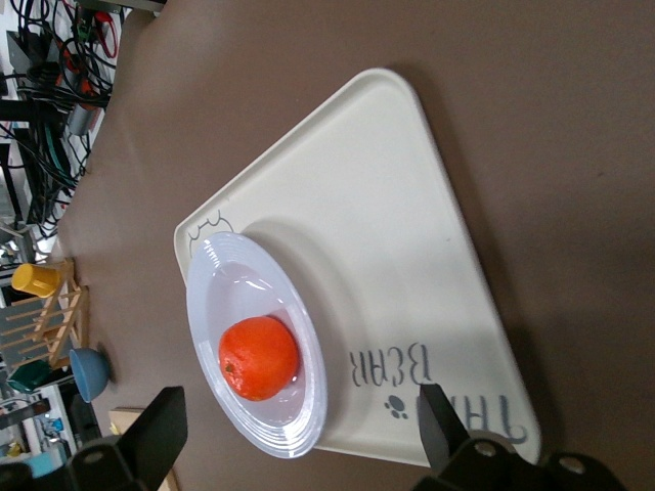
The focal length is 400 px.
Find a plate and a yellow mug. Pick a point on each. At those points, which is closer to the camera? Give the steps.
Plate: at (237, 283), depth ≈ 41.5 cm
Yellow mug: at (37, 280), depth ≈ 93.8 cm
Comparison: 41.5 < 93.8
Answer: plate
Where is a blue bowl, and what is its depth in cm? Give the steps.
Pixel: (89, 365)
Edges: (85, 348), (97, 394)
Span in pixels = √((97 - 85)² + (394 - 348)²) = 48 px
Real span ≈ 11.5 cm
Depth = focal length · real span / span in pixels = 400 · 11.5 / 48 = 95.8 cm
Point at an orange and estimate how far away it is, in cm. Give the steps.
Pixel: (258, 348)
Edges: (240, 321), (276, 393)
Span in pixels = √((276 - 240)² + (393 - 321)²) = 80 px
Real span ≈ 7.3 cm
Depth = focal length · real span / span in pixels = 400 · 7.3 / 80 = 36.5 cm
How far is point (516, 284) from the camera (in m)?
0.222
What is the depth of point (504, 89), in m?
0.206
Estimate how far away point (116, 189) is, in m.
0.663
